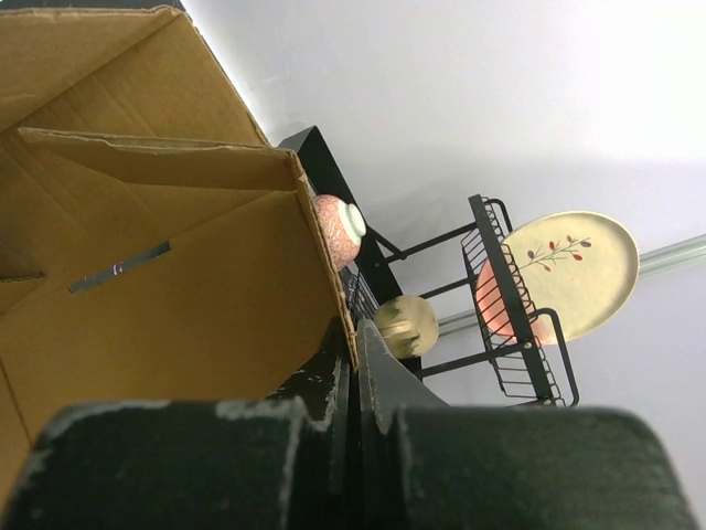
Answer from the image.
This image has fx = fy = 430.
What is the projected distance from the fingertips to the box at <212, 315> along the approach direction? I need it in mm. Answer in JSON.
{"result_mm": 23}

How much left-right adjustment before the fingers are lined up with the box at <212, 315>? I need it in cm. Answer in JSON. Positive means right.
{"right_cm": -6.0}

